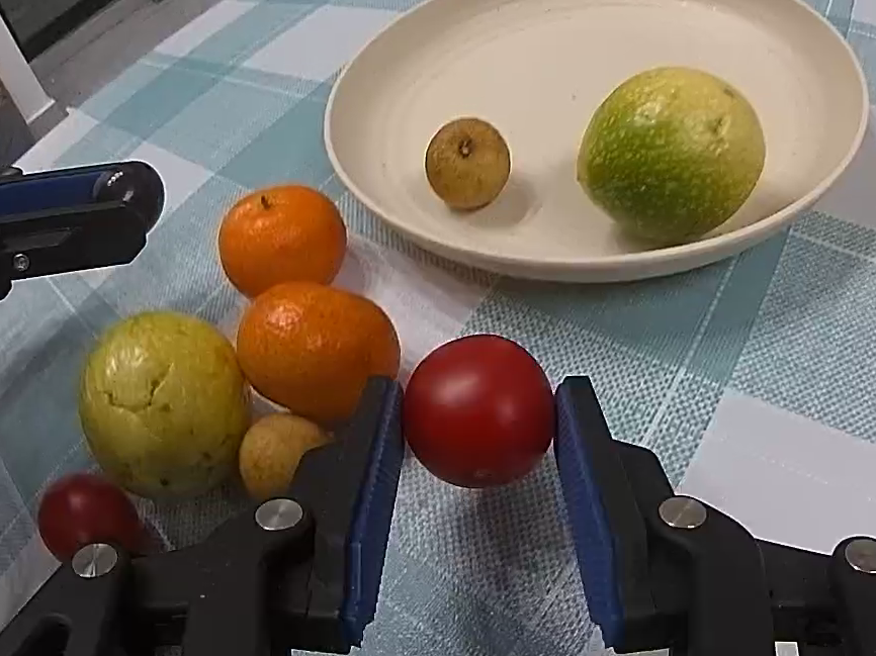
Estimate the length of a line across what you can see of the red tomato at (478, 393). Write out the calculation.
Physical span: about 2.8 cm
Edge pixels: (478, 335), (478, 488)
Span in the image = 488 - 335 = 153 px
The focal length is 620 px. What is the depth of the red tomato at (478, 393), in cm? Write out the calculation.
Depth = focal length * physical span / span in the image = 620 * 2.8 / 153 = 11.3 cm
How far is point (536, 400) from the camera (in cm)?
10.8
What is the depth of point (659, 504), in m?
0.078
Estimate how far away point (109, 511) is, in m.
0.121
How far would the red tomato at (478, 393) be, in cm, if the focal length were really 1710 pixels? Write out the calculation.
Depth = focal length * physical span / span in the image = 1710 * 2.8 / 153 = 31.3 cm
